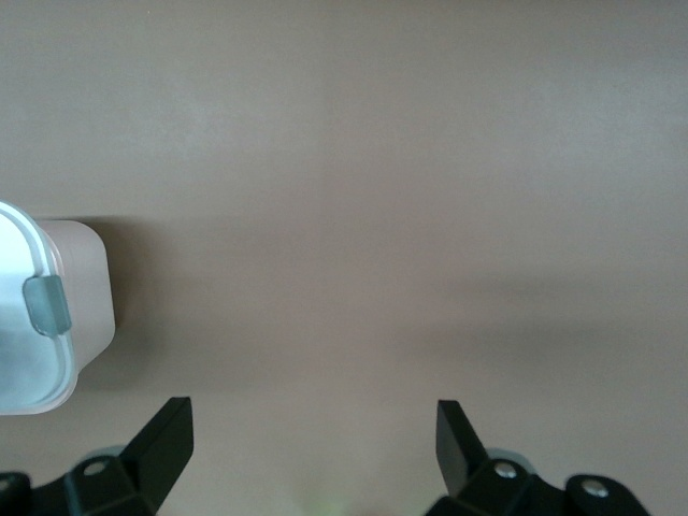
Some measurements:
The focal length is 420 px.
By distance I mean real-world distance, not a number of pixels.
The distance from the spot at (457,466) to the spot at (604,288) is 57.4 centimetres.
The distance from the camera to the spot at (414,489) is 65.2 centimetres.
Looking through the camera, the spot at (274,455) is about 64.5 centimetres away.
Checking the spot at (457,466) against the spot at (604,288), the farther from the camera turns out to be the spot at (604,288).
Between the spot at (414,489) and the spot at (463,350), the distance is 24.2 centimetres.
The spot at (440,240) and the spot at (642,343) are 33.8 centimetres apart.
